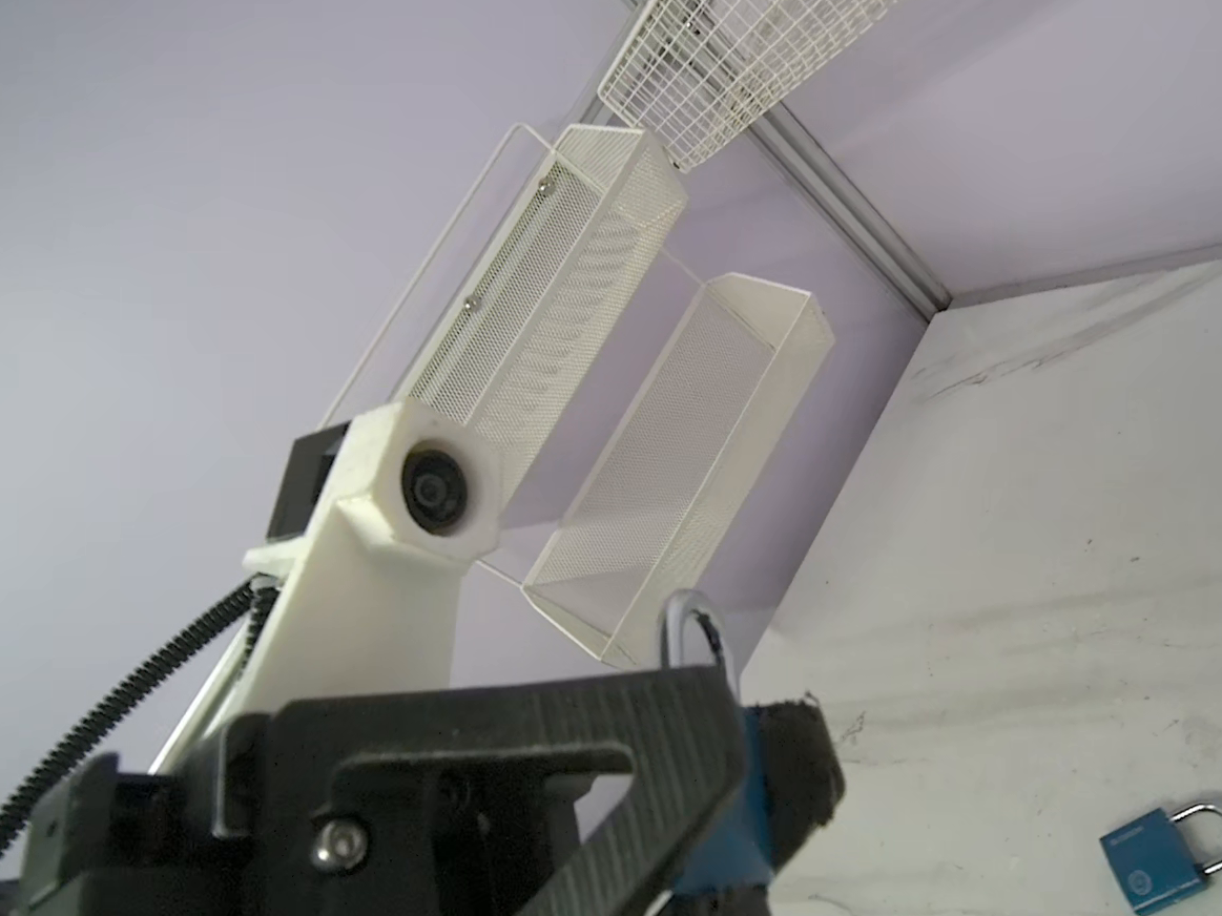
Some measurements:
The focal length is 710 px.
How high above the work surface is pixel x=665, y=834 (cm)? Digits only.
34.6
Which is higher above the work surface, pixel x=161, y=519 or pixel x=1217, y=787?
pixel x=161, y=519
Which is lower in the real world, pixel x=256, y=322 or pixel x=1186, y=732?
pixel x=1186, y=732
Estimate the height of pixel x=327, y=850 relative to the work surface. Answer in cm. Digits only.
37.3
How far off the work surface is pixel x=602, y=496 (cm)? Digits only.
21.0
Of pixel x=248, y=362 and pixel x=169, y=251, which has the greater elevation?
pixel x=169, y=251
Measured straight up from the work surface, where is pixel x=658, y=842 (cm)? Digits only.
34.6
